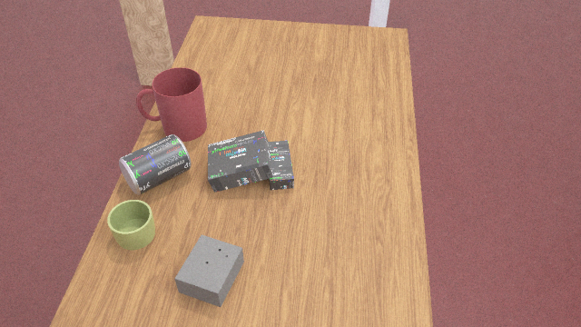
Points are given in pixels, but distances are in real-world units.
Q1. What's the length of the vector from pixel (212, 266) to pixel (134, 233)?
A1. 142 millimeters.

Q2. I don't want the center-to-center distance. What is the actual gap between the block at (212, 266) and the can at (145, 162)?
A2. 153 millimeters.

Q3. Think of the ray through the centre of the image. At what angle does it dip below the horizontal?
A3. 46 degrees.

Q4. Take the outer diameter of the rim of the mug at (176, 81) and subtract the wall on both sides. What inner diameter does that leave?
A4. 91 millimeters.

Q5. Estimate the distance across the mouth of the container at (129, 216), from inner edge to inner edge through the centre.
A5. 64 millimeters.

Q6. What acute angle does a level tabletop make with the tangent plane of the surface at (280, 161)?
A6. 0 degrees.

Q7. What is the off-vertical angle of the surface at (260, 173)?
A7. 0 degrees.

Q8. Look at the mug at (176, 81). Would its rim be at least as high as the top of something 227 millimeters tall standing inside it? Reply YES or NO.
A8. NO.

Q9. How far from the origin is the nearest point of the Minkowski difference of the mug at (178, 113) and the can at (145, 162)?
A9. 38 millimeters.

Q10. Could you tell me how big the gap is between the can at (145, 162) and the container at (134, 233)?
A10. 35 millimeters.

